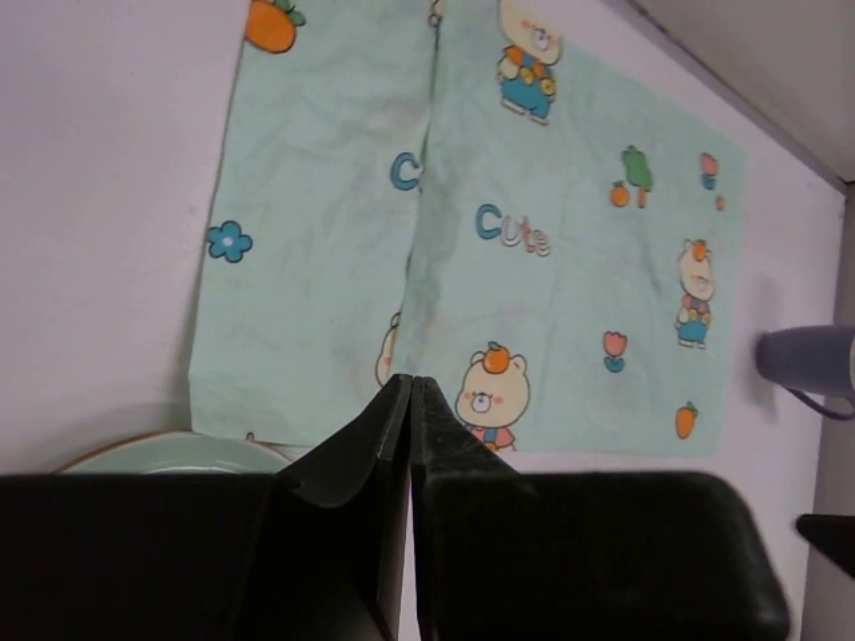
Is the plate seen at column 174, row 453 leftwards compared to the claw?
Yes
From the tips of the fingers, how far forward along the approach axis is the plate? Give it in centimeters. Leave out the unit.
4.7
